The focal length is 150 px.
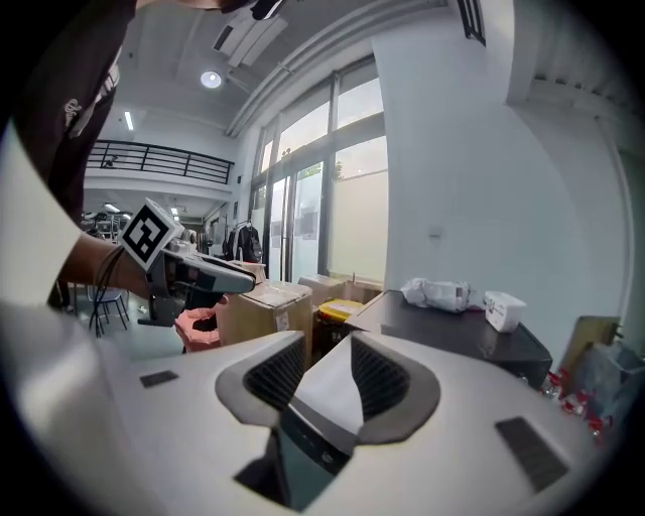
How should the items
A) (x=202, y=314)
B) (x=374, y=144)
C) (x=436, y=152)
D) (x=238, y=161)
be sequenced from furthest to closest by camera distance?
(x=238, y=161) > (x=374, y=144) > (x=202, y=314) > (x=436, y=152)

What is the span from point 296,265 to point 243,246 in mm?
1111

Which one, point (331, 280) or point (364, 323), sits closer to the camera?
point (364, 323)

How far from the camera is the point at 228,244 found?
303.2cm

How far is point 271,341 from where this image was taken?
0.080 meters

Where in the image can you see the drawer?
(333, 394)

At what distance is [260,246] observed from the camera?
2859 millimetres

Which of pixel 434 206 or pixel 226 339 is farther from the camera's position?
pixel 434 206

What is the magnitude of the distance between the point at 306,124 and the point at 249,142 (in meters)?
2.162

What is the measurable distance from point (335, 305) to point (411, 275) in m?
0.663

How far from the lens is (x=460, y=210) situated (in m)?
0.864

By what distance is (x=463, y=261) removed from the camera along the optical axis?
0.857m

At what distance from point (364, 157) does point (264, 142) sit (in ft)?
11.213

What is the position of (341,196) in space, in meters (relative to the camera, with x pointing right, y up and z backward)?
(0.178, 0.780, -1.929)

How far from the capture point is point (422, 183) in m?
1.024

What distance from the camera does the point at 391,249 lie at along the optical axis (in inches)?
47.08

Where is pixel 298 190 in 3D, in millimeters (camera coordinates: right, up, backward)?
(-497, 1102, -2477)

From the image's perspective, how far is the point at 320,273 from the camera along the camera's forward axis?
208.6 cm
